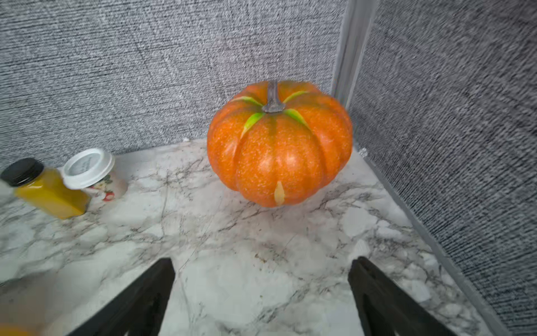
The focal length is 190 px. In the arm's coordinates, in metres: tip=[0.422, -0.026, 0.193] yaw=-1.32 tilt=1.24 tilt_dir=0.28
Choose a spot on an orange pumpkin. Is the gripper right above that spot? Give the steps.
Orange pumpkin: pixel (279, 145)
Spot straight below the gripper: (275, 323)
Offset right in the image ≈ 0.014 m
Offset up in the image ≈ 0.141 m
Image right, in the arm's axes = (cos(yaw), sin(yaw)) = (cos(-1.32), sin(-1.32)) = (0.248, -0.969)
Image up, in the arm's axes = (-sin(yaw), cos(yaw)) = (0.969, 0.248)
Move = offset right × image right + offset up × image up = 0.014 × (0.248, -0.969) + 0.141 × (0.969, 0.248) = (0.140, 0.021) m
New position = tip + move = (0.422, -0.026) + (0.140, 0.021) = (0.562, -0.005) m
Length of the move = √(0.140² + 0.021²) = 0.142 m
Lined up (within 0.02 m)? 0.142 ≥ 0.02, so no
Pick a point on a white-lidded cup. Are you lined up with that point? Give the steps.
White-lidded cup: pixel (90, 175)
Spot straight below the gripper: (275, 323)
Offset right in the image ≈ -0.281 m
Offset up in the image ≈ 0.162 m
Image right, in the arm's axes = (cos(yaw), sin(yaw)) = (cos(-1.32), sin(-1.32)) = (0.248, -0.969)
Image up, in the arm's axes = (-sin(yaw), cos(yaw)) = (0.969, 0.248)
Move = offset right × image right + offset up × image up = -0.281 × (0.248, -0.969) + 0.162 × (0.969, 0.248) = (0.087, 0.312) m
New position = tip + move = (0.422, -0.026) + (0.087, 0.312) = (0.509, 0.286) m
Length of the move = √(0.087² + 0.312²) = 0.324 m
Lined up (within 0.02 m)? 0.324 ≥ 0.02, so no
